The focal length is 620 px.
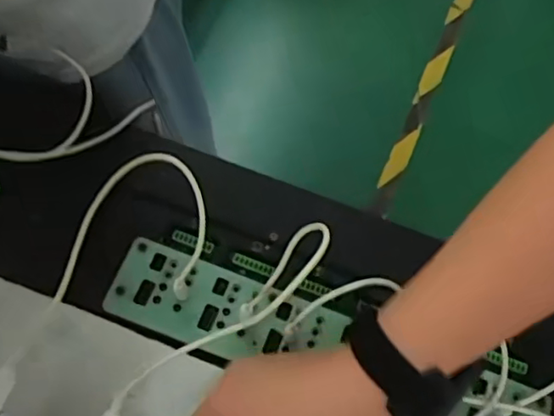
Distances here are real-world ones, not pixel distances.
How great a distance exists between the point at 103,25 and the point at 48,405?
303mm

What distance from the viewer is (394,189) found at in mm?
1330

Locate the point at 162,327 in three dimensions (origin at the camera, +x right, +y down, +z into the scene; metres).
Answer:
(-0.081, 0.085, 0.448)

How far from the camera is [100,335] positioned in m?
0.435

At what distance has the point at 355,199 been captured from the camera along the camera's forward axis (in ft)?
4.353

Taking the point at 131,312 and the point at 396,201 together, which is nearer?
the point at 131,312

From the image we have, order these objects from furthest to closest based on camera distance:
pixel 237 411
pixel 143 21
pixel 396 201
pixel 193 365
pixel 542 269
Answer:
pixel 396 201 → pixel 143 21 → pixel 193 365 → pixel 237 411 → pixel 542 269

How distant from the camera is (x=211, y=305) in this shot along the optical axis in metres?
0.456

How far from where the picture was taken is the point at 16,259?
1.500 ft

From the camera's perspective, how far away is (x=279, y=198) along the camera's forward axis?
0.482m

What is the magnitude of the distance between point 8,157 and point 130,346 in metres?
0.171

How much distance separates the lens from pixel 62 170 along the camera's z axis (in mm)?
481

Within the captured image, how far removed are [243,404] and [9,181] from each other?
0.266 meters

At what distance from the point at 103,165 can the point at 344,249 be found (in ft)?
0.615

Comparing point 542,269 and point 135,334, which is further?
point 135,334

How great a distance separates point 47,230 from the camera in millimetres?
461

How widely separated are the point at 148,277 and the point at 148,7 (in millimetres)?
247

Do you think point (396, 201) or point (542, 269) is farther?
point (396, 201)

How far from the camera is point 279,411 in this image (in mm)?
331

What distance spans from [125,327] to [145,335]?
0.050ft

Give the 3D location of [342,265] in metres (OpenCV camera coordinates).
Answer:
(0.049, 0.043, 0.464)

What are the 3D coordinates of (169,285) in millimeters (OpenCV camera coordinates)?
(-79, 57, 461)

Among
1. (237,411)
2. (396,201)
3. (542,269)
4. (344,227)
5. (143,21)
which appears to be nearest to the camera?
(542,269)
